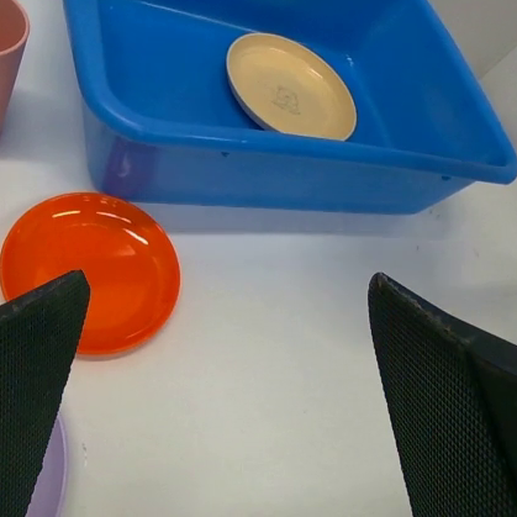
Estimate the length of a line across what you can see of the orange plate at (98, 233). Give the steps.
Real size ~ 14.9 cm
Opposite edges: (23, 217), (165, 321)
Apparent size = sqrt((165 - 23)**2 + (321 - 217)**2) = 176 px
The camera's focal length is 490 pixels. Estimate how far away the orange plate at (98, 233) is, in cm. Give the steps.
Distance = focal length * real size / apparent size = 490 * 14.9 / 176 = 41.5 cm
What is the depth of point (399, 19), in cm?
72.9
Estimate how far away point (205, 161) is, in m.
0.419
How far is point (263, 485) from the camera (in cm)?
39.8
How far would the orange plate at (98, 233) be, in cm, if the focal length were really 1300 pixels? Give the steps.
Distance = focal length * real size / apparent size = 1300 * 14.9 / 176 = 110.1 cm
